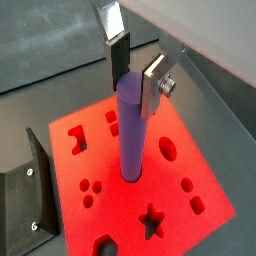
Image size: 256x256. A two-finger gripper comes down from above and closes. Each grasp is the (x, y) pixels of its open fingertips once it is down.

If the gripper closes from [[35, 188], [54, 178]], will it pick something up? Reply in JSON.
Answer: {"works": true}

